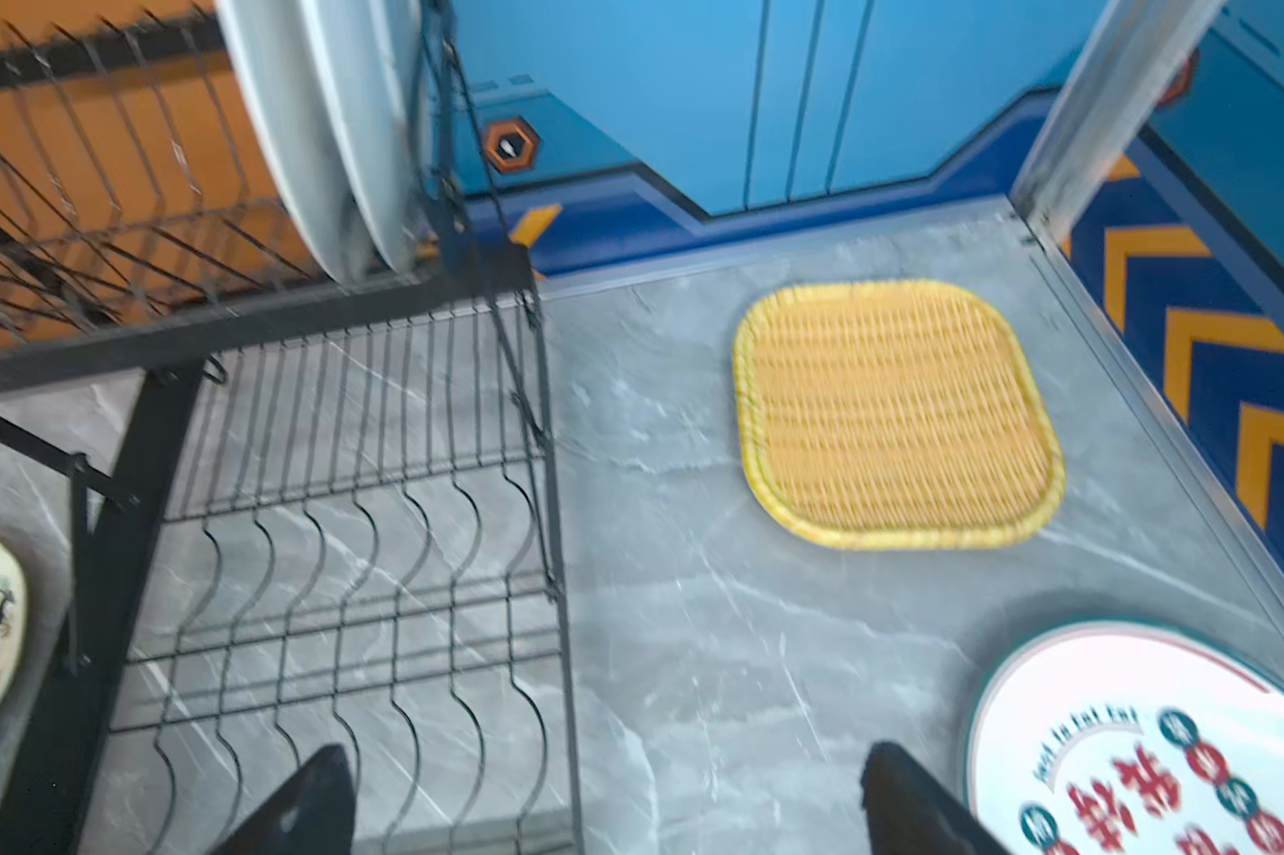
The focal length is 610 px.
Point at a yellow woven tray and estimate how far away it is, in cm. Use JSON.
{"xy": [902, 450], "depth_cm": 41.9}
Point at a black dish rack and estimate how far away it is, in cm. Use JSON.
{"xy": [318, 544], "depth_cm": 43.4}
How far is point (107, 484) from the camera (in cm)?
38.0
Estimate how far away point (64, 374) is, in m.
0.212
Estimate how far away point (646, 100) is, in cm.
44.5
